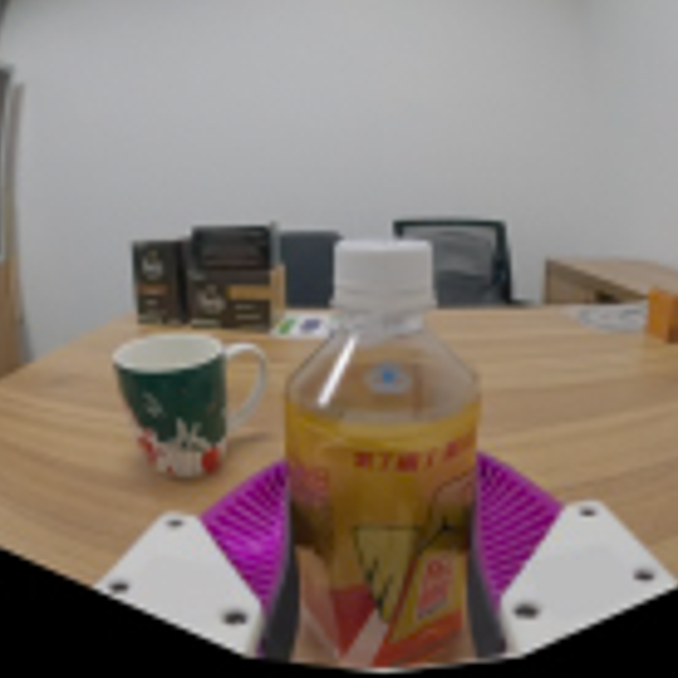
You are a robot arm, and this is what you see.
### How do the bottle at column 385, row 474 and the table at column 670, row 400 compare, which is closer to the camera?
[A] the table [B] the bottle
B

### How do pixel column 650, row 115 and the green cup at column 174, row 395 compare, which is closer to the camera?
[A] the green cup at column 174, row 395 [B] pixel column 650, row 115
A

### How do pixel column 194, row 213 and pixel column 587, row 311 compare, which is closer to the camera?
[A] pixel column 587, row 311 [B] pixel column 194, row 213
A

### How do pixel column 503, row 316 and pixel column 272, row 454 compare, which is closer to the camera?
[A] pixel column 272, row 454 [B] pixel column 503, row 316
A

### How do pixel column 513, row 439 and pixel column 670, row 27 compare, which is closer to the camera?
[A] pixel column 513, row 439 [B] pixel column 670, row 27
A

### Between the bottle at column 385, row 474 and the green cup at column 174, row 395, what's the distance?
[A] 947 mm [B] 448 mm [C] 212 mm
C

